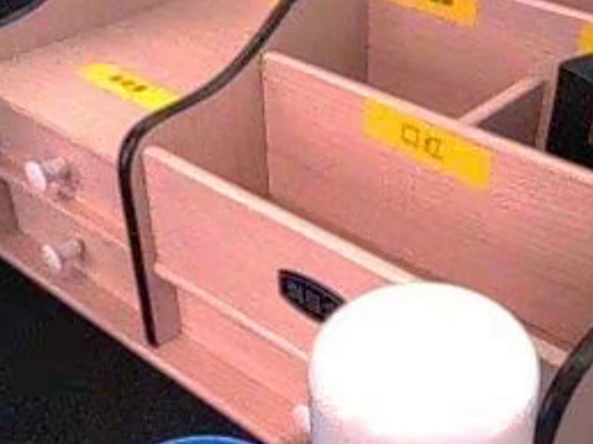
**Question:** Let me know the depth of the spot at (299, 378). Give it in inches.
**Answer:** around 11.9 inches

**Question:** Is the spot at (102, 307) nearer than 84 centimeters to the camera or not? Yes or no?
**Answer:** yes

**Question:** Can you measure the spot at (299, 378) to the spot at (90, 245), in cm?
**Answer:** around 11.2 centimeters

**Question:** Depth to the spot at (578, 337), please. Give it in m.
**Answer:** around 0.276 meters

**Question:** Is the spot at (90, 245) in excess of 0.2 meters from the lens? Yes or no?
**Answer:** yes

